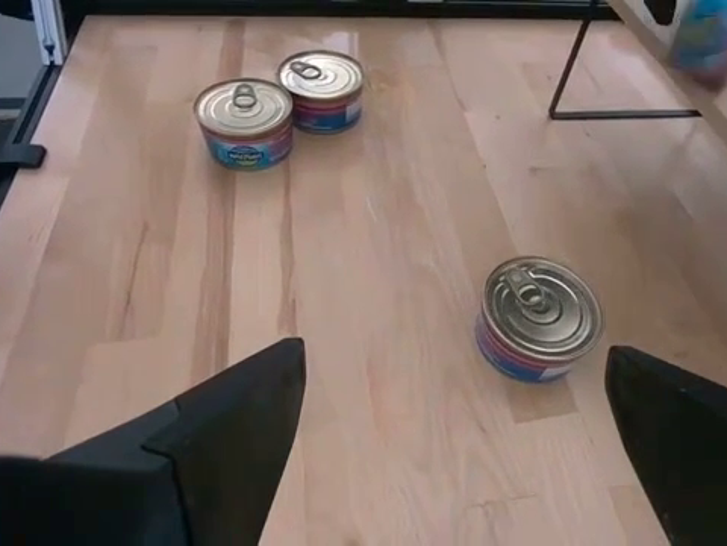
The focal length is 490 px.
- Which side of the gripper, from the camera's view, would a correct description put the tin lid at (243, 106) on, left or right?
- Left.
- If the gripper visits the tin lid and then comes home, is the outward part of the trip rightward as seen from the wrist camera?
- No.
